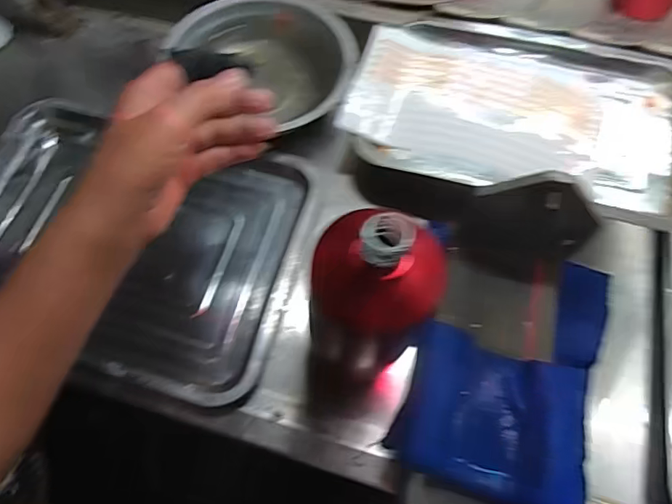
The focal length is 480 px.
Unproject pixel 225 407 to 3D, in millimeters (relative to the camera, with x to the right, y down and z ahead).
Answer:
(-93, 131, 397)

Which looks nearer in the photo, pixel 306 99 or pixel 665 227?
pixel 665 227

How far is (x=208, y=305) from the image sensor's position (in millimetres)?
446

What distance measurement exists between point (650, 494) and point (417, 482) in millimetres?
193

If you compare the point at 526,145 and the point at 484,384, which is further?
the point at 526,145

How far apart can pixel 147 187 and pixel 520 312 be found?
0.332 m

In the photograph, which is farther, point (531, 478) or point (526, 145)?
point (526, 145)

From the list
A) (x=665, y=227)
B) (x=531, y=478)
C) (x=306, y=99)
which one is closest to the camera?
(x=531, y=478)

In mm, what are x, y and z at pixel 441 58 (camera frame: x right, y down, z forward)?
(109, -203, 522)

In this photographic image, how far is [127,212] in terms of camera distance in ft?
0.878

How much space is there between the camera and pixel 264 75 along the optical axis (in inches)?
21.51

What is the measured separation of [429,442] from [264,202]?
0.269 metres

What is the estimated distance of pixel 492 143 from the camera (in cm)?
48.5

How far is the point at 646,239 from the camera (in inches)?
20.12

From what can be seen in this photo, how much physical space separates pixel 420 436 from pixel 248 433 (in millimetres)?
138

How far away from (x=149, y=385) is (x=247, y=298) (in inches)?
4.46

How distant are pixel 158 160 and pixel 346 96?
0.270 meters

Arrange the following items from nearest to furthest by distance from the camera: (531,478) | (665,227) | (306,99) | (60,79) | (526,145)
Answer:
(531,478) → (665,227) → (526,145) → (306,99) → (60,79)

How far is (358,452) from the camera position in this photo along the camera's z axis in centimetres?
39.9

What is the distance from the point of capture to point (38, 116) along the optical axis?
0.500 metres

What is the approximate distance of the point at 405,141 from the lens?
473 mm

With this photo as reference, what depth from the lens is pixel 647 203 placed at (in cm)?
44.3

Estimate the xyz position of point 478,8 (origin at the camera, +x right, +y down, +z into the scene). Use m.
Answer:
(0.167, -0.289, 0.595)
